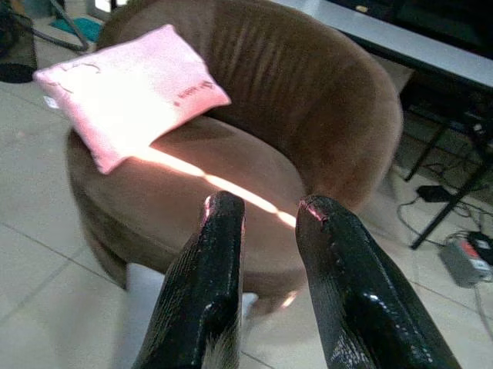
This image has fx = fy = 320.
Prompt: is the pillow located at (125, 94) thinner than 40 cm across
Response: yes

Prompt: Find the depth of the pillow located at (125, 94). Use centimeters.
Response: around 70.6 cm

